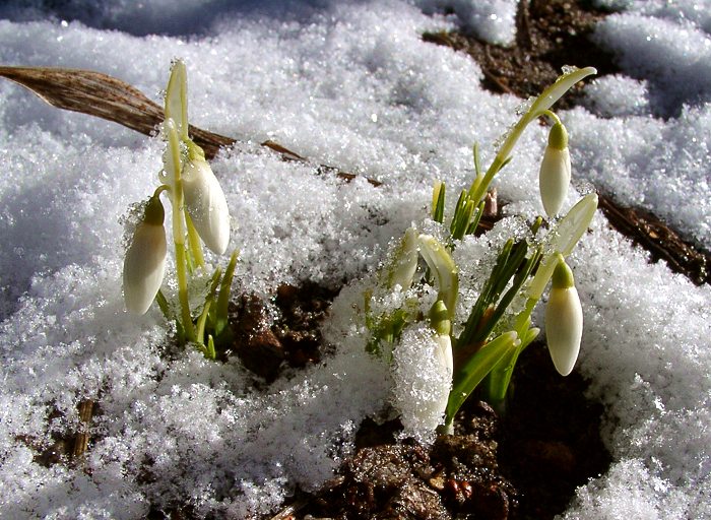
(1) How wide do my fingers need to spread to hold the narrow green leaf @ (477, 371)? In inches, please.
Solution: 0.2 inches.
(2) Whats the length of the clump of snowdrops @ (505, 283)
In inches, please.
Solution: 3.4 inches.
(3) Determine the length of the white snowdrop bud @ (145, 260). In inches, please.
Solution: 1.0 inches.
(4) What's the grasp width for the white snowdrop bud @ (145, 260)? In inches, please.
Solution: 0.3 inches.
